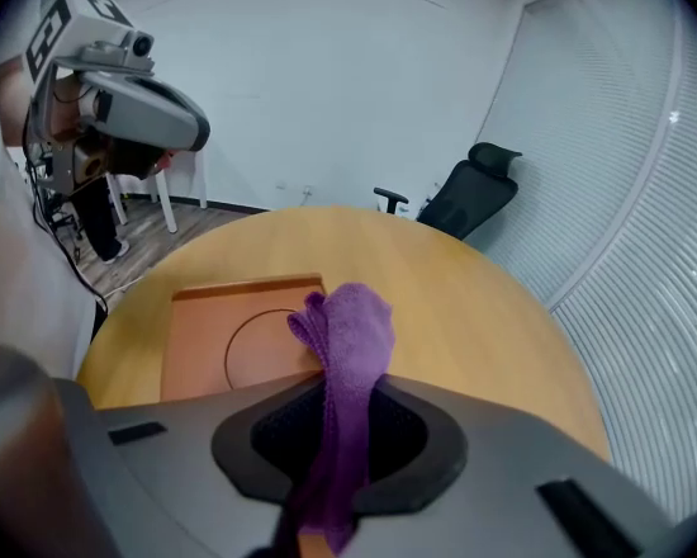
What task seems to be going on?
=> A gripper is holding a purple cloth above a table, perhaps to move it or wipe with it.
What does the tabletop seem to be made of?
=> Wood or wood-look laminate
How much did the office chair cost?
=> Can't tell from the photo
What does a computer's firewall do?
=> Filters network traffic
Checking: how far is the cloth located at [349, 341] from my camera right now? A rough figure will do. Write numbers in words.
=> Nine centimetres.
